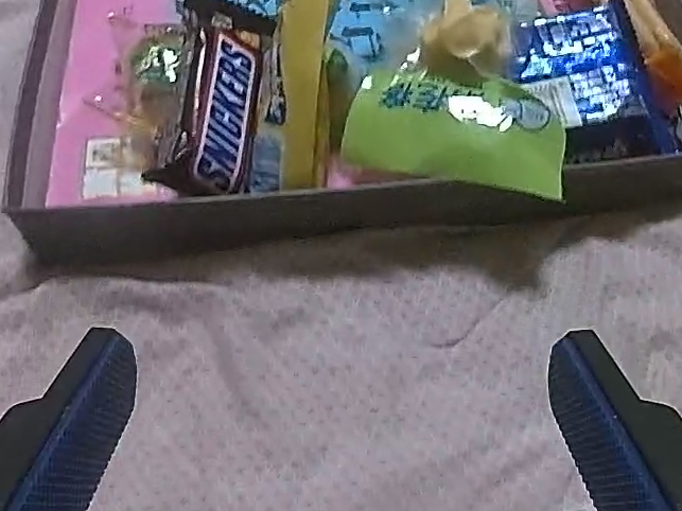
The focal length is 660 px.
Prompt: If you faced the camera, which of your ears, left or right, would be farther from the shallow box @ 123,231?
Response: Left

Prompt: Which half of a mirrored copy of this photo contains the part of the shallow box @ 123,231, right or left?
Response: Right

